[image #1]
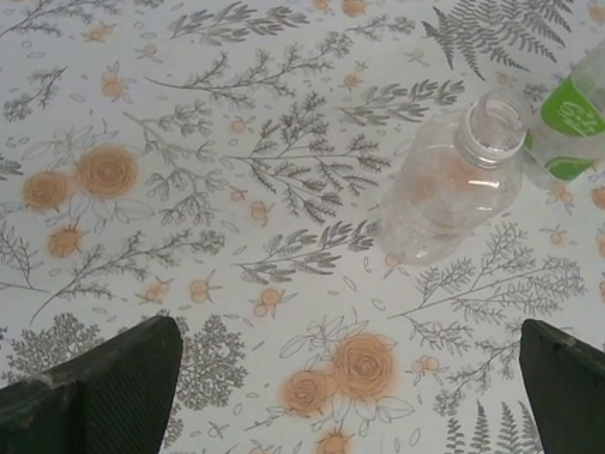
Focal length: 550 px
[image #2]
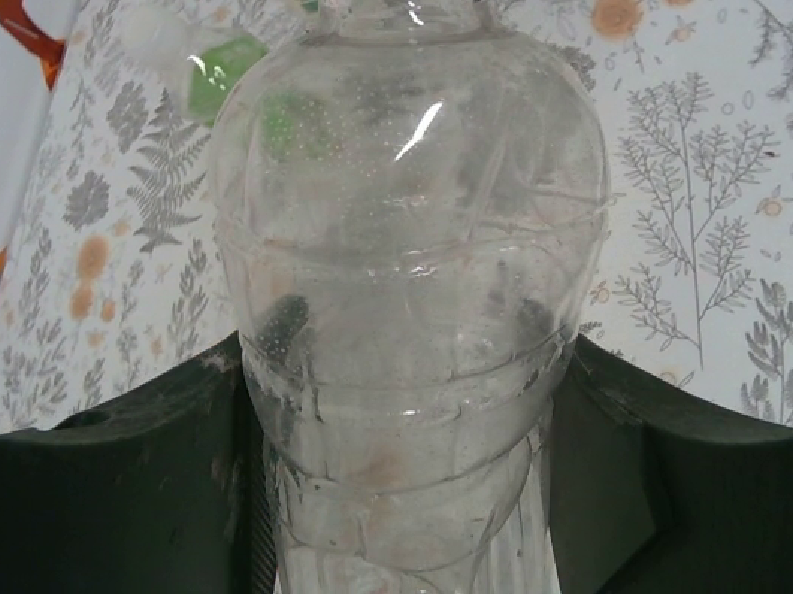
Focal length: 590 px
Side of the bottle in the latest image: left.
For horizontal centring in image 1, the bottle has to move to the left.
